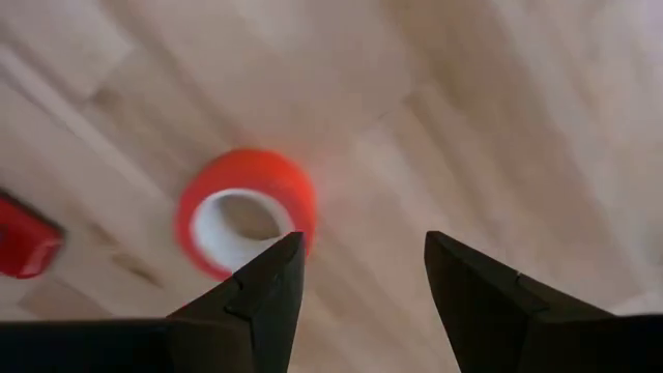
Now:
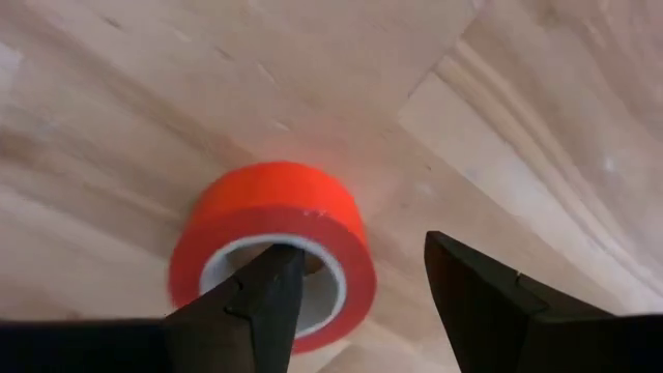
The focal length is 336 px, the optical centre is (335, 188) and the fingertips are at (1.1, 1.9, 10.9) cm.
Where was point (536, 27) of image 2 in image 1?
[448, 106]
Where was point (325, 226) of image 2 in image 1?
[289, 195]
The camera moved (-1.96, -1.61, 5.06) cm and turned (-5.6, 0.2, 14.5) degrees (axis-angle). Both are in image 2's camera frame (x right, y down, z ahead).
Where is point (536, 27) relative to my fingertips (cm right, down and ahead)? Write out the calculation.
Match in image 1: (448, 106)
Lens distortion: small
Without the rotation = (448, 106) rotated by (5.6, -0.2, -14.5) degrees = (421, 44)
Parallax in x = 421 - 536 = -115 px
Pixels from centre = 421 - 335 = 86 px
Depth = (focal length * move right - pixels from centre * move ahead) / parallax = (336 * (-1.96) - 86 * 5.06) / (-115) = (-658.56 - 435.16) / (-115) = -1093.72 / (-115) = 9.5 cm
Right of the camera = (x - centre x) * depth / focal length = (536 - 335) * 9.5 / 336 = 5.7 cm
Down from the camera = (y - centre y) * depth / focal length = (27 - 188) * 9.5 / 336 = -4.6 cm
Offset = (right, down, depth) - fingertips = (5.7, -4.6, 9.5) - (1.1, 1.9, 10.9) = (4.6, -6.5, -1.4) cm
Would closing now pinch that exact spot? no
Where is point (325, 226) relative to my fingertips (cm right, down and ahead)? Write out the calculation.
Match in image 1: (289, 195)
Lens distortion: small
Without the rotation = (289, 195) rotated by (5.6, -0.2, -14.5) degrees = (287, 174)
Parallax in y = 174 - 226 = -52 px
Pixels from centre = 174 - 188 = -14 px
Depth = (focal length * move down - pixels from centre * move ahead) / parallax = (336 * (-1.61) - (-14) * 5.06) / (-52) = (-540.96 - (-70.84)) / (-52) = -470.12 / (-52) = 9.0 cm
Right of the camera = (x - centre x) * depth / focal length = (325 - 335) * 9.0 / 336 = -0.3 cm
Down from the camera = (y - centre y) * depth / focal length = (226 - 188) * 9.0 / 336 = 1.0 cm
Offset = (right, down, depth) - fingertips = (-0.3, 1.0, 9.0) - (1.1, 1.9, 10.9) = (-1.4, -0.9, -1.9) cm
Would closing now pinch that exact spot? maybe
